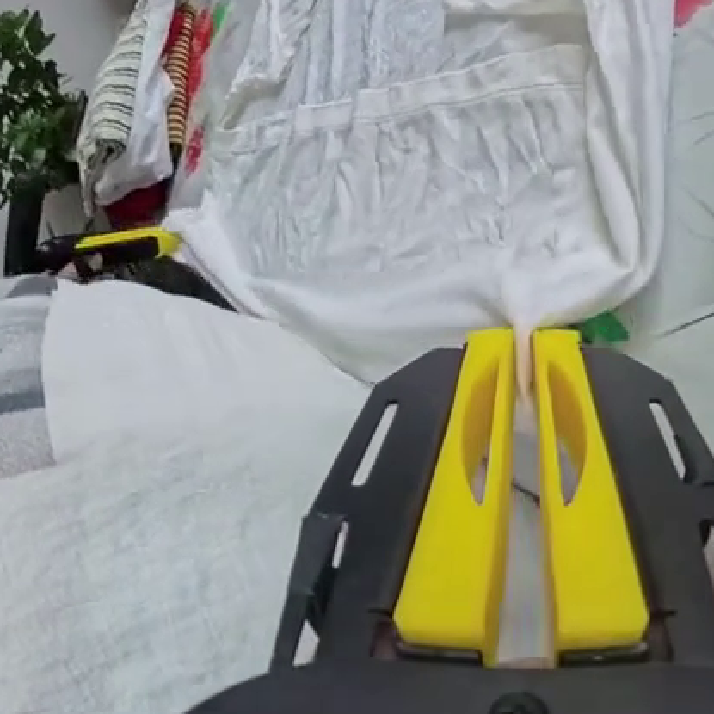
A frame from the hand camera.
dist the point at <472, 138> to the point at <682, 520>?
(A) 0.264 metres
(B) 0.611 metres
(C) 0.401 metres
(A) 0.264 metres
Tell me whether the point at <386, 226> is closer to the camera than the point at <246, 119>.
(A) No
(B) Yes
(B) Yes
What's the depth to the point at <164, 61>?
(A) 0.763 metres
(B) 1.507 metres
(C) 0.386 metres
(A) 0.763 metres
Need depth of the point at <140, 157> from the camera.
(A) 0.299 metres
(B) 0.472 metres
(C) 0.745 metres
(C) 0.745 metres
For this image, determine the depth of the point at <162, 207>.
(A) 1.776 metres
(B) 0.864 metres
(B) 0.864 metres
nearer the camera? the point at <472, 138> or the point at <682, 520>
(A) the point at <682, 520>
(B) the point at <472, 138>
(A) the point at <682, 520>
